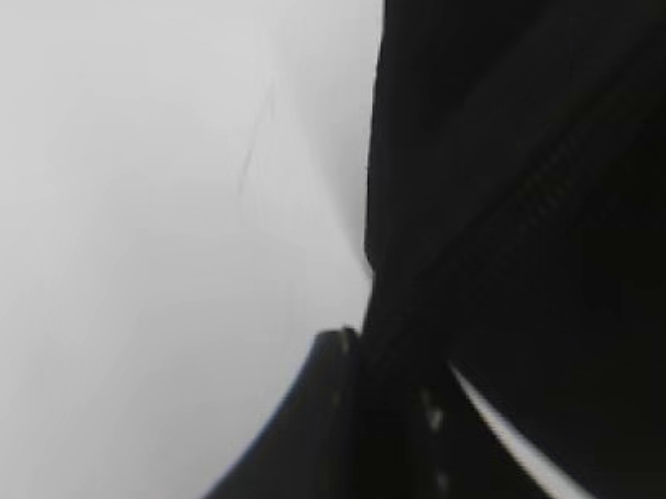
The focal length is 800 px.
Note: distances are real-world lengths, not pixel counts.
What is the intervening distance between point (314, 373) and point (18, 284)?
0.217 metres

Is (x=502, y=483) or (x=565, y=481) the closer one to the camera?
(x=502, y=483)

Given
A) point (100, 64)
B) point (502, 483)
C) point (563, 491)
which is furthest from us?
point (100, 64)

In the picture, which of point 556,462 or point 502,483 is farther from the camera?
point 556,462

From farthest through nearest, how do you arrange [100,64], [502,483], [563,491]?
[100,64], [563,491], [502,483]

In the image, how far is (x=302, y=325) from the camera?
26.5 cm

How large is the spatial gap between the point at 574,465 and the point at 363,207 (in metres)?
0.107

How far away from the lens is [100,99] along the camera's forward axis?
324 mm

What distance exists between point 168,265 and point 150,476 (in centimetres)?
7.0

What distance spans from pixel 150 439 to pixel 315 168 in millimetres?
106

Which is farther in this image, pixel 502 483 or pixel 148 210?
pixel 148 210

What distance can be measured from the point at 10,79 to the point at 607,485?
0.898 feet

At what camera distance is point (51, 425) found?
0.873 ft

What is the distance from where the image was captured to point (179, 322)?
0.897 feet

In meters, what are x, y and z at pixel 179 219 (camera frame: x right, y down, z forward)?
(-0.055, -0.011, 0.292)

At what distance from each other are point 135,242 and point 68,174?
0.044 metres

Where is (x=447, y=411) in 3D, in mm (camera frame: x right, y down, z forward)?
(13, 19, 95)

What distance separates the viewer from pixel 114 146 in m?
0.312

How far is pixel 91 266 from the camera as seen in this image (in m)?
0.290

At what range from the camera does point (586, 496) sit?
23.1 centimetres

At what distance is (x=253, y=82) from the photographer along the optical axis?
31.4 centimetres

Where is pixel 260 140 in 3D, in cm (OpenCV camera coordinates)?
(-2.8, -4.1, 30.1)

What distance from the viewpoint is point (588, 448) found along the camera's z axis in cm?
22.9
